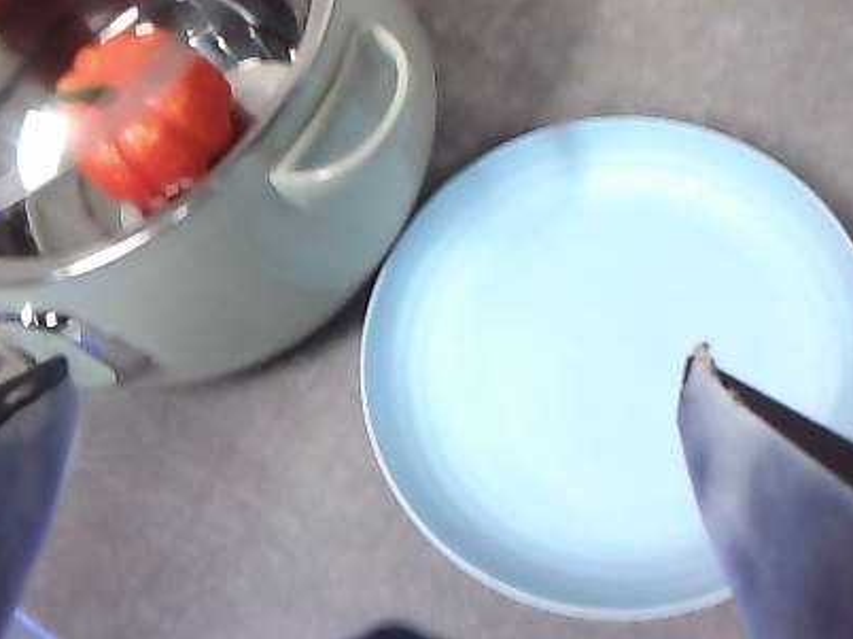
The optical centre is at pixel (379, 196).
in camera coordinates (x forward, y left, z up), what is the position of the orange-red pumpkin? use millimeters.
(401, 94, 31)
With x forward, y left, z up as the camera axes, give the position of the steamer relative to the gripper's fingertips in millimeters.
(238, 30, 15)
